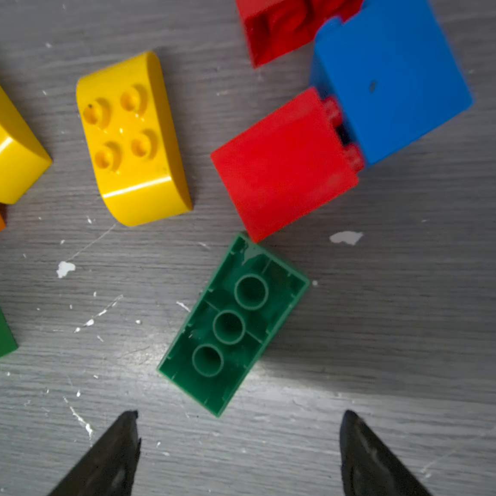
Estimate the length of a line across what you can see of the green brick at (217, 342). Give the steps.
Physical span ≈ 6.1 cm
Edges: (185, 390), (276, 256)
Span in pixels = √((276 − 185)² + (390 − 256)²) = 162 px
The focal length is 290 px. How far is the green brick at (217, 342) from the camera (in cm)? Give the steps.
Depth = focal length × physical span ÷ span in pixels = 290 × 6.1 ÷ 162 = 10.9 cm
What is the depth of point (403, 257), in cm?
11.9
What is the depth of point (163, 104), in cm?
11.9
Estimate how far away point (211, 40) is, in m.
0.121
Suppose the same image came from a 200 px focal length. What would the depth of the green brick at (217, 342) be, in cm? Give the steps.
Depth = focal length × physical span ÷ span in pixels = 200 × 6.1 ÷ 162 = 7.5 cm
